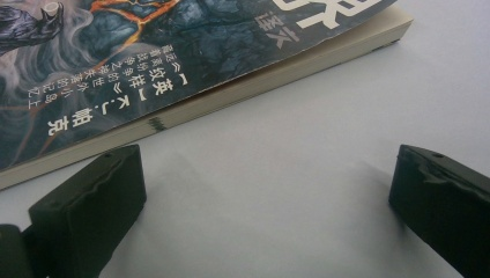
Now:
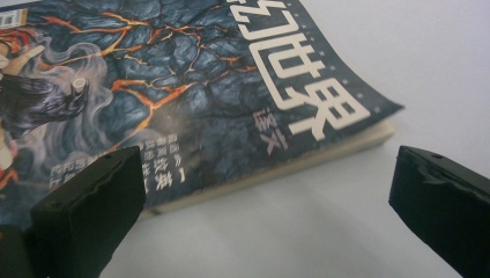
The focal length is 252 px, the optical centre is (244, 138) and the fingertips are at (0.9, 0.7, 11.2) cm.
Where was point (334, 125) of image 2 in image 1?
[347, 14]
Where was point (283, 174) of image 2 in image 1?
[295, 78]
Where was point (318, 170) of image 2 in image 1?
[332, 72]
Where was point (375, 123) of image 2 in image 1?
[394, 2]
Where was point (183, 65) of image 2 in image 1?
out of view
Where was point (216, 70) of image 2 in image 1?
out of view
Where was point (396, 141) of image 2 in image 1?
[413, 39]
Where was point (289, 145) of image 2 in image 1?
[301, 37]
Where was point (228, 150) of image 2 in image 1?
[232, 51]
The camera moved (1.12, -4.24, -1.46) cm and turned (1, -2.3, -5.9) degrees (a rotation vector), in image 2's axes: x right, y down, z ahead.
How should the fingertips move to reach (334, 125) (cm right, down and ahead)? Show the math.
Match in image 1: (347, 14)
Lens distortion: small
With the camera's turn undone = (347, 14) rotated by (-1, 2.3, 5.9) degrees = (370, 29)
Shift in y = 29 - 125 = -96 px
Pixels from centre = 29 - 138 = -109 px
Depth = (focal length * move down - pixels from centre * move ahead) / shift = (252 * (-4.24) - (-109) * (-1.46)) / (-96) = (-1068.48 - 159.14) / (-96) = -1227.62 / (-96) = 12.8 cm
Right of the camera = (x - centre x) * depth / focal length = (334 - 244) * 12.8 / 252 = 4.6 cm
Down from the camera = (y - centre y) * depth / focal length = (125 - 138) * 12.8 / 252 = -0.7 cm
From the fingertips = (right, down, depth) - fingertips = (4.6, -0.7, 12.8) - (0.9, 0.7, 11.2) = (3.7, -1.4, 1.6) cm
Would the fingertips close on that exact spot? no
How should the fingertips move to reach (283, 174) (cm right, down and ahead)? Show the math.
Match in image 1: (295, 78)
Lens distortion: small
With the camera's turn undone = (295, 78) rotated by (-1, 2.3, 5.9) degrees = (311, 88)
Shift in y = 88 - 174 = -86 px
Pixels from centre = 88 - 138 = -50 px
Depth = (focal length * move down - pixels from centre * move ahead) / shift = (252 * (-4.24) - (-50) * (-1.46)) / (-86) = (-1068.48 - 73) / (-86) = -1141.48 / (-86) = 13.3 cm
Right of the camera = (x - centre x) * depth / focal length = (283 - 244) * 13.3 / 252 = 2.1 cm
Down from the camera = (y - centre y) * depth / focal length = (174 - 138) * 13.3 / 252 = 1.9 cm
From the fingertips = (right, down, depth) - fingertips = (2.1, 1.9, 13.3) - (0.9, 0.7, 11.2) = (1.2, 1.2, 2.1) cm
Would the fingertips close on that exact spot? no
